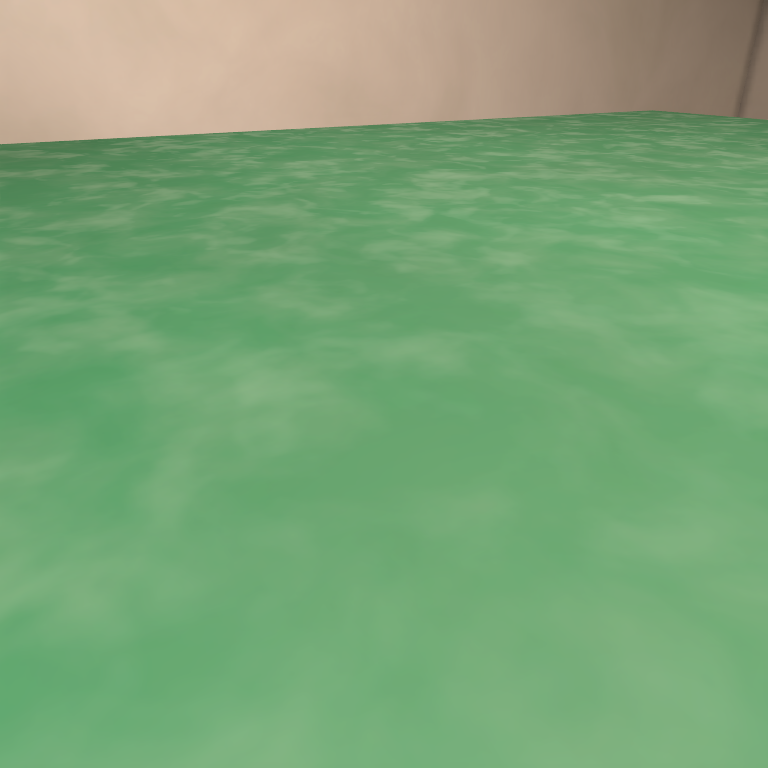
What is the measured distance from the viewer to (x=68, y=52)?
141.3 centimetres

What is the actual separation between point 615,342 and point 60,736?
0.604ft

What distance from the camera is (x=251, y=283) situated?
26.8cm

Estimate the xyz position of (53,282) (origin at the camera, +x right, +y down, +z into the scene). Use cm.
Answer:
(-13.7, -4.2, 26.9)

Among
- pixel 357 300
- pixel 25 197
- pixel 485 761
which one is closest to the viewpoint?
pixel 485 761

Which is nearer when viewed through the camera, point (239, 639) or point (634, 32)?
point (239, 639)

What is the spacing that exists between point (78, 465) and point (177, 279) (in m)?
0.140

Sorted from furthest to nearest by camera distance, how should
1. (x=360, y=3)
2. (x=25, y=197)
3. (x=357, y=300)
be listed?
(x=360, y=3), (x=25, y=197), (x=357, y=300)

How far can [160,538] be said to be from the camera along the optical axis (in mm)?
127

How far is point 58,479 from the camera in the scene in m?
0.144

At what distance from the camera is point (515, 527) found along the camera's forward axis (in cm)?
13.0

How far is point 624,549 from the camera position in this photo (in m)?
0.124

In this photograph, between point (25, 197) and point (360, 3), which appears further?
point (360, 3)

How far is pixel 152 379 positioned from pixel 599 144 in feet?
2.083

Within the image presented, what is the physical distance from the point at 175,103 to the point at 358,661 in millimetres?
1696

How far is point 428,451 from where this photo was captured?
0.507ft

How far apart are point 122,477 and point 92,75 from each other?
1.602 metres

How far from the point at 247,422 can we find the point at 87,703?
8.1 cm

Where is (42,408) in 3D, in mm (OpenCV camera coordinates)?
(-91, 7, 173)

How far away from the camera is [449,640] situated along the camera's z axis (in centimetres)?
10.5

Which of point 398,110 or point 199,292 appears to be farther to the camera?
point 398,110

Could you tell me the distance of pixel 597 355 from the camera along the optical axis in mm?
204

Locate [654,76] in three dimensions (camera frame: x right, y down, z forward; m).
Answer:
(0.942, -1.070, 2.256)
